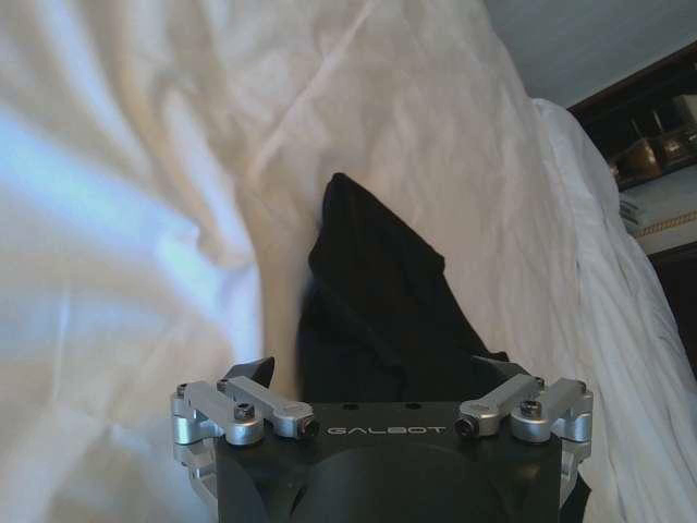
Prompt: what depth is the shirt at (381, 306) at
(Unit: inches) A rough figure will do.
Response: 14 in

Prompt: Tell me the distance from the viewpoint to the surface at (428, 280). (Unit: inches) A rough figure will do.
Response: 18 in

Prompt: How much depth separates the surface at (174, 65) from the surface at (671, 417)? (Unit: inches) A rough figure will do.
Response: 23 in

